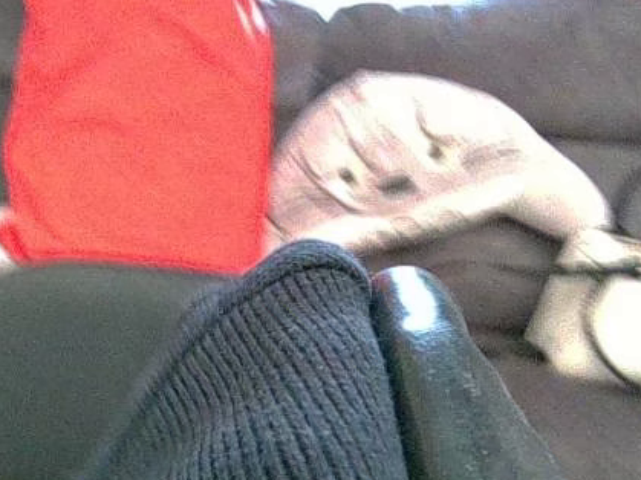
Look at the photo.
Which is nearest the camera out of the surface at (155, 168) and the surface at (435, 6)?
the surface at (155, 168)
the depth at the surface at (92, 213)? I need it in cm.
approx. 79 cm
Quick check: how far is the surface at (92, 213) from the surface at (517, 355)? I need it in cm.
approx. 62 cm
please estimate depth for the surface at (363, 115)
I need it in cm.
approx. 86 cm
